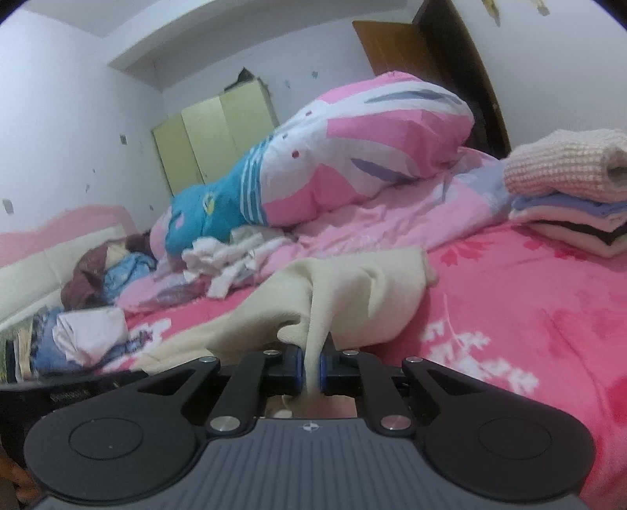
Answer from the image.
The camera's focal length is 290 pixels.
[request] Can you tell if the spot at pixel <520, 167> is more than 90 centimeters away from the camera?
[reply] no
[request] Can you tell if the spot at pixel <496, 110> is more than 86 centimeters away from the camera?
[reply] yes
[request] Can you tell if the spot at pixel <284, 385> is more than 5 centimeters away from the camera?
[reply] yes
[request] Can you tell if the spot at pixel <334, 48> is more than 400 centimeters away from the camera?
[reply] no
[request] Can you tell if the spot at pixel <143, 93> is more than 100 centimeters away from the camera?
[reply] yes
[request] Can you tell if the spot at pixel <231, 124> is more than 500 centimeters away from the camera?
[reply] no
